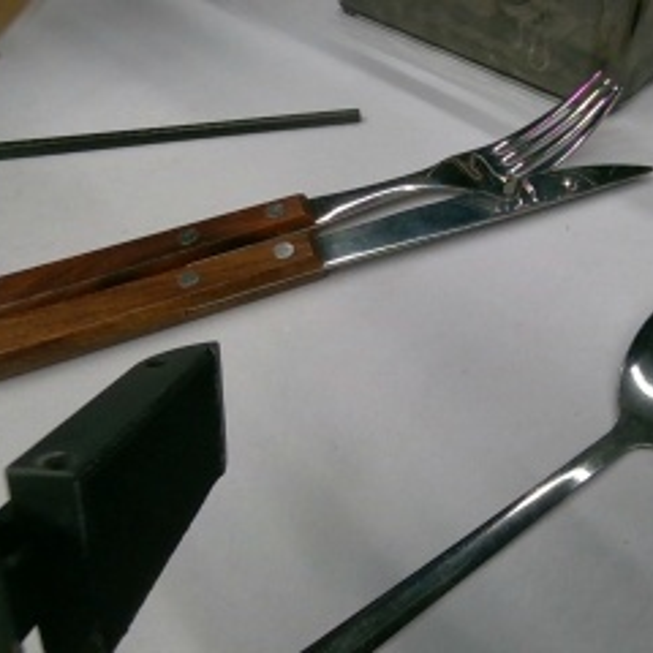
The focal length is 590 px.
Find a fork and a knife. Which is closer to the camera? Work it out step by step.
Fork: at (480, 170), depth: about 18.9 cm
Knife: at (14, 344), depth: about 15.3 cm
Compare the depths: 15.3 < 18.9
Answer: knife
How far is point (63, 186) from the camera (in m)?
0.211
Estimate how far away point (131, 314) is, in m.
0.158
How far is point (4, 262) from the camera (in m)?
0.189
